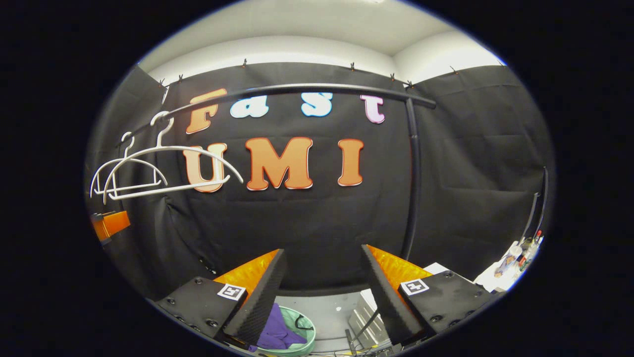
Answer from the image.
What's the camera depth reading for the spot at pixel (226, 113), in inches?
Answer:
Roughly 31.1 inches.
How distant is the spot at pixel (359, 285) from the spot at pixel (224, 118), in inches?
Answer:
Roughly 69.4 inches.
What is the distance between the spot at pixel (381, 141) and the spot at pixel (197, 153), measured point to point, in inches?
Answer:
Roughly 46.9 inches.
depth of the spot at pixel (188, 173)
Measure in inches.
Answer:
Roughly 30.9 inches.
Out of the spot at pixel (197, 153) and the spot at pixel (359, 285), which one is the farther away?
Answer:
The spot at pixel (359, 285).
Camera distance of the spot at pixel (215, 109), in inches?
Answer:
Roughly 30.4 inches.
